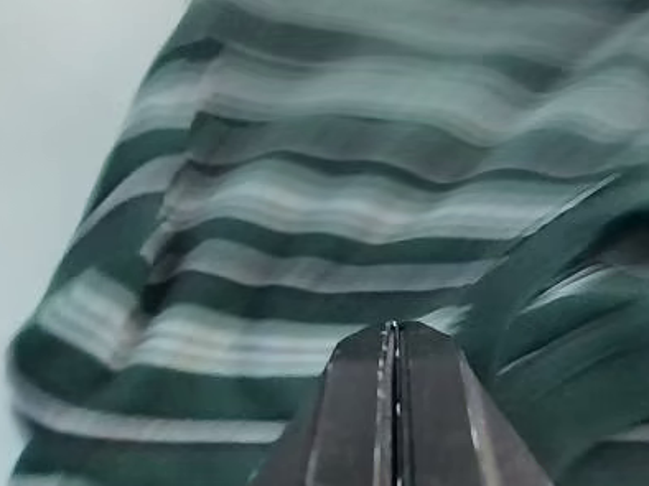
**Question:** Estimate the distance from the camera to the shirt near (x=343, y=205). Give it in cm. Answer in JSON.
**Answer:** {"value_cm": 15.0}

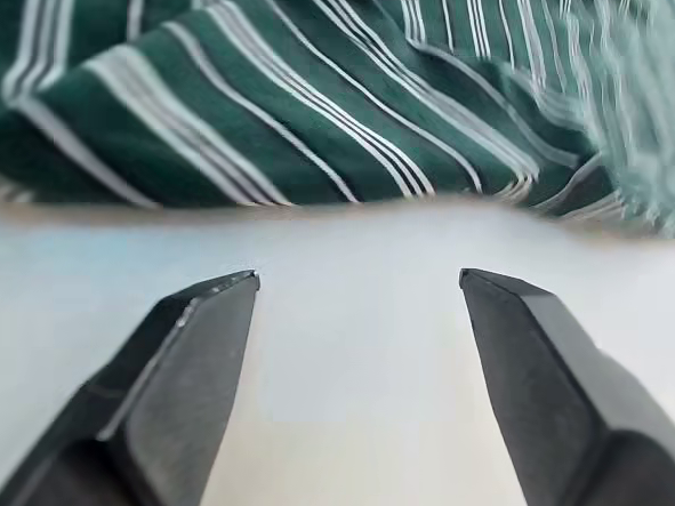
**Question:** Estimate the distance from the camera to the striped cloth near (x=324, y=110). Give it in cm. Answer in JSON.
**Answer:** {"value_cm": 12.3}

